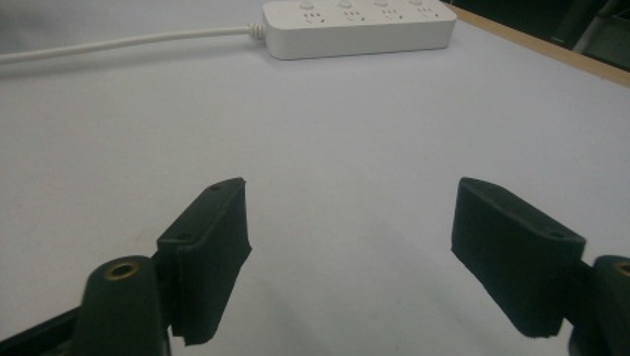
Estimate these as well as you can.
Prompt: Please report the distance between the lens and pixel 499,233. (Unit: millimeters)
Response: 80

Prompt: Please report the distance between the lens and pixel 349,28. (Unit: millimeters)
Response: 310

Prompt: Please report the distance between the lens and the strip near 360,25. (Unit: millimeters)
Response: 311

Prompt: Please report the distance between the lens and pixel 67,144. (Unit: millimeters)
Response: 221

